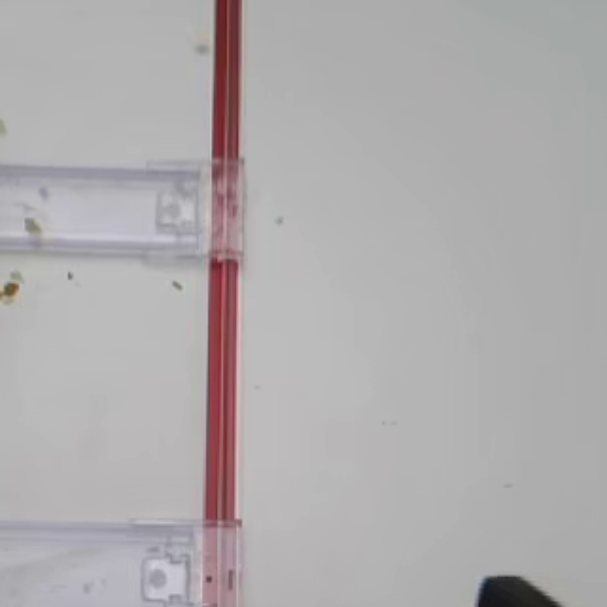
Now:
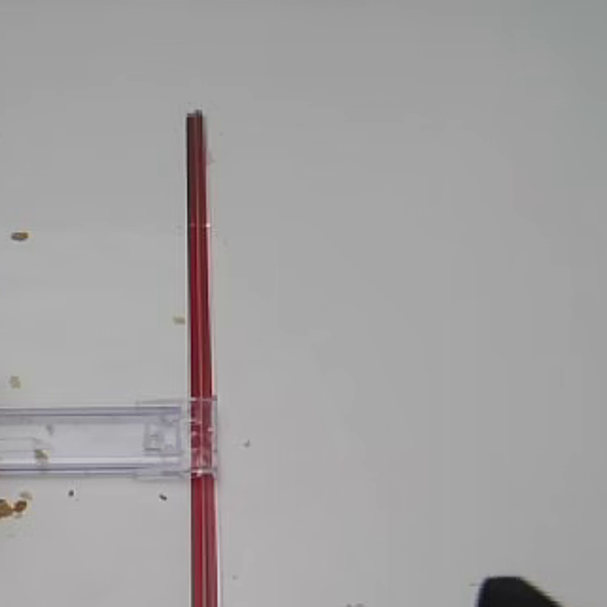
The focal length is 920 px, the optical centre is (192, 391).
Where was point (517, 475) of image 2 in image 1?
[597, 273]
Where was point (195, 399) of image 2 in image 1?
[219, 162]
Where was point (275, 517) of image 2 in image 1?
[308, 315]
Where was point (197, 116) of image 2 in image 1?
out of view
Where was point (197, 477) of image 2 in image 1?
[218, 262]
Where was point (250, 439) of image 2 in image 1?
[284, 216]
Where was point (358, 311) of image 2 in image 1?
[428, 47]
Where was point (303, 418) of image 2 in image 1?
[349, 191]
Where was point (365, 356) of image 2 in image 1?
[432, 110]
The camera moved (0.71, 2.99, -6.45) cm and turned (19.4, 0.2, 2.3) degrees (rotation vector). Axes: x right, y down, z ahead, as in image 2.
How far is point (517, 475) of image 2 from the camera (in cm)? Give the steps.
In image 1: (597, 273)
Lens distortion: small
With the camera's turn undone = (597, 273) rotated by (-19.4, -0.2, -2.3) degrees = (599, 571)
Disparity in y = 571 - 475 = 96 px
Pixels from centre = 571 - 391 = 180 px
Depth = (focal length * move down - pixels from centre * move ahead) / disparity = (920 * 2.99 - 180 * (-6.45)) / 96 = (2750.8 - (-1161)) / 96 = 3911.8 / 96 = 40.7 cm
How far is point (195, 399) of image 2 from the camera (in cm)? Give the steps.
In image 1: (219, 162)
Lens distortion: small
With the camera's turn undone = (219, 162) rotated by (-19.4, -0.2, -2.3) degrees = (212, 477)
Disparity in y = 477 - 399 = 78 px
Pixels from centre = 477 - 391 = 86 px
Depth = (focal length * move down - pixels from centre * move ahead) / disparity = (920 * 2.99 - 86 * (-6.45)) / 78 = (2750.8 - (-554.7)) / 78 = 3305.5 / 78 = 42.4 cm
